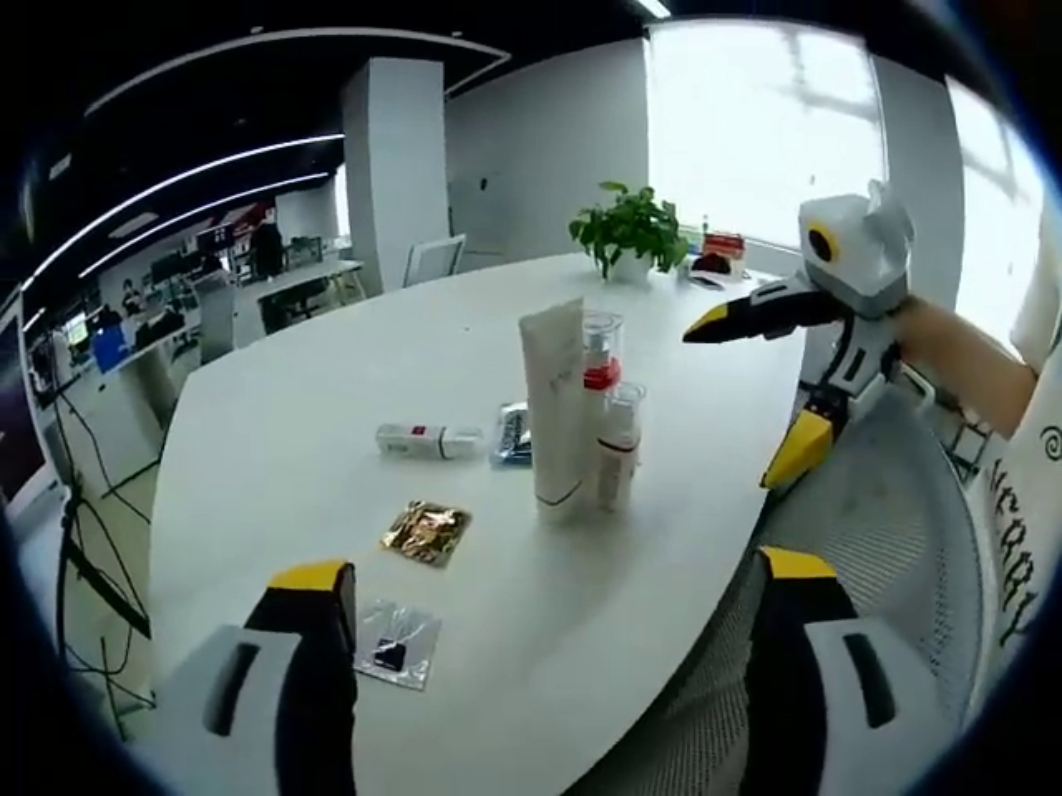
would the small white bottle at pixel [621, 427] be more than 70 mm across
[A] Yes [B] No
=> B
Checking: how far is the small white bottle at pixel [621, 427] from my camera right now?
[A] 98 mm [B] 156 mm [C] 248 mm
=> C
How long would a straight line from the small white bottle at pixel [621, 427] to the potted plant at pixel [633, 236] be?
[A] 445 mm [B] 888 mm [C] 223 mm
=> B
